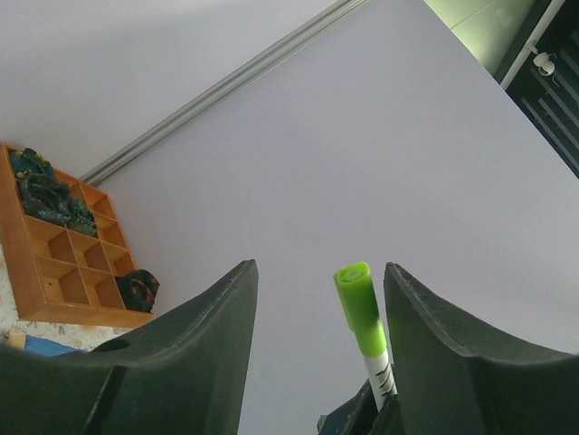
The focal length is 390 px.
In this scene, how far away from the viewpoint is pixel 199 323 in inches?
3.50

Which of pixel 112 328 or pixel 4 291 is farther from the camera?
pixel 112 328

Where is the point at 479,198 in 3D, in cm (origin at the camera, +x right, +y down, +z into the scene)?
(39.7, -4.1, 77.4)

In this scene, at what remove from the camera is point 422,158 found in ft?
2.690

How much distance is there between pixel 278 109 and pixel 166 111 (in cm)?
25.9

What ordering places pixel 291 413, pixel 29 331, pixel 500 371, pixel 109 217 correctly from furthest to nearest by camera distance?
1. pixel 109 217
2. pixel 291 413
3. pixel 29 331
4. pixel 500 371

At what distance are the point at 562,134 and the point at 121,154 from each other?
2568 millimetres

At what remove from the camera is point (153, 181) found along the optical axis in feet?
3.176

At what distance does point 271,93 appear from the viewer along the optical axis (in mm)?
935

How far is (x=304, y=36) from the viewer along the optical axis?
91.7cm

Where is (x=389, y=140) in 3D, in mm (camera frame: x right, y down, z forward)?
(222, -171, 846)

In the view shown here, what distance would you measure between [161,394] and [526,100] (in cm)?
301.2

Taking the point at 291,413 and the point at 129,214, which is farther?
the point at 129,214

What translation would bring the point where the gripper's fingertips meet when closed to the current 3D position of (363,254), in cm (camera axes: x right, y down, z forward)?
(14.5, 5.8, 67.0)

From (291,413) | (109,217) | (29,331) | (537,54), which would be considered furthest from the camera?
(537,54)

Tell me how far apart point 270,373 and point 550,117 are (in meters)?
2.495

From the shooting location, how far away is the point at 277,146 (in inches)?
35.80

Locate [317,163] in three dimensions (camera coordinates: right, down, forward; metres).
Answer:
(0.064, -0.121, 0.879)

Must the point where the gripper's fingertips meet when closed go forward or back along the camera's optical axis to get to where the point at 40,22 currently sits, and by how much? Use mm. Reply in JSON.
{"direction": "forward", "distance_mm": 476}

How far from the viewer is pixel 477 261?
0.755 metres

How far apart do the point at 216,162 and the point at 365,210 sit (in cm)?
36.8

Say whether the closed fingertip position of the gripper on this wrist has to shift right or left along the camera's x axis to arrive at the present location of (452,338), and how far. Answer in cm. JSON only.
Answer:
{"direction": "right", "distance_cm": 1.9}

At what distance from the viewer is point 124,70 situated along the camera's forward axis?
777 millimetres

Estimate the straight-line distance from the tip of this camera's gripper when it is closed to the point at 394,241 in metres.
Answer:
0.691

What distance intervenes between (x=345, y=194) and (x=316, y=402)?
44.2 centimetres

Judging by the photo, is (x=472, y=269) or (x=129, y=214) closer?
(x=472, y=269)

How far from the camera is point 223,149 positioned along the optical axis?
0.940 m
